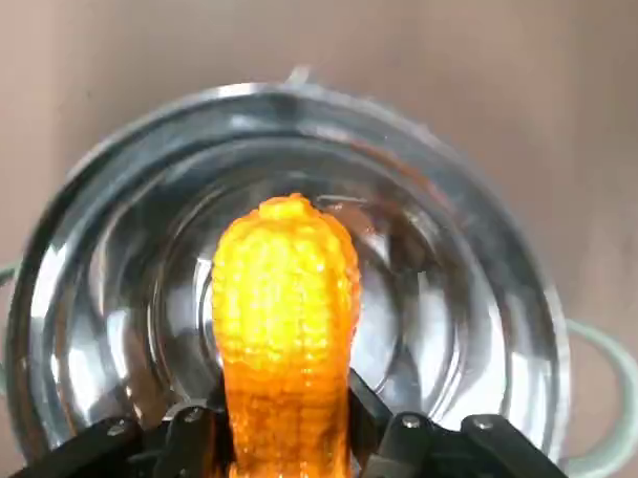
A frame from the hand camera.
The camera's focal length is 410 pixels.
is the spot at (405, 63) more distant from the lens than the corn cob at (283, 298)
[a] No
[b] Yes
b
is the spot at (381, 312) more distant from the lens than the spot at (333, 278)
[a] Yes
[b] No
a
is the spot at (222, 339) more distant from the lens than the spot at (539, 86)
[a] No
[b] Yes
a
is the spot at (86, 299) more distant from the lens than the spot at (526, 149)
[a] Yes
[b] No
b
